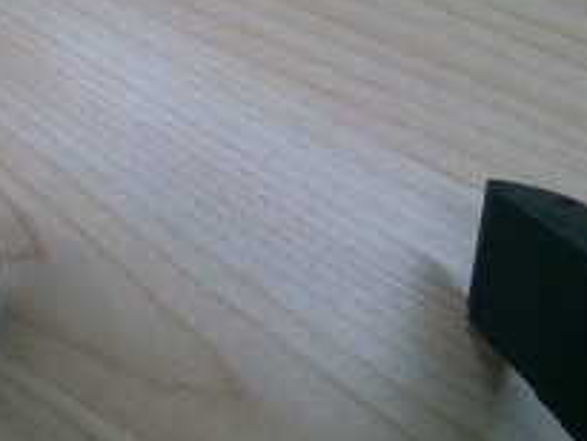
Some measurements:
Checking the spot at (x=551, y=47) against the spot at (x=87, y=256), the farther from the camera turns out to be the spot at (x=551, y=47).
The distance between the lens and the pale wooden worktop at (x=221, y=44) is 126 millimetres.
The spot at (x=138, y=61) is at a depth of 121 millimetres.
